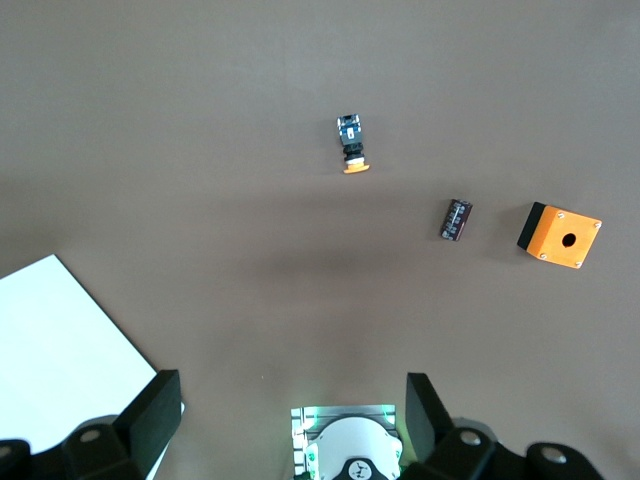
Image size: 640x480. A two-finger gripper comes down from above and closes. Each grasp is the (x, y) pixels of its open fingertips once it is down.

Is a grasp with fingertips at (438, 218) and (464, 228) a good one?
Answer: Yes

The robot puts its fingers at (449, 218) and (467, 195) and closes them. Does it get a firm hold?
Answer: No

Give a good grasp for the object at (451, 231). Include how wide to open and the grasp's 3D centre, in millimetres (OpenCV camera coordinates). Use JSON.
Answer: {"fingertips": [[438, 213], [469, 221]], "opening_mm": 54, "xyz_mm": [208, -37, 611]}

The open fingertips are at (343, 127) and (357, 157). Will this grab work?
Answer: No

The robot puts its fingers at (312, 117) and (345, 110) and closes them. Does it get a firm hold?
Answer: No

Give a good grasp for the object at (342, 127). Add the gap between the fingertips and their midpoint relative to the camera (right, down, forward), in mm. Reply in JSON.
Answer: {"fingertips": [[334, 146], [366, 139]], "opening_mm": 48, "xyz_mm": [42, -146, 570]}

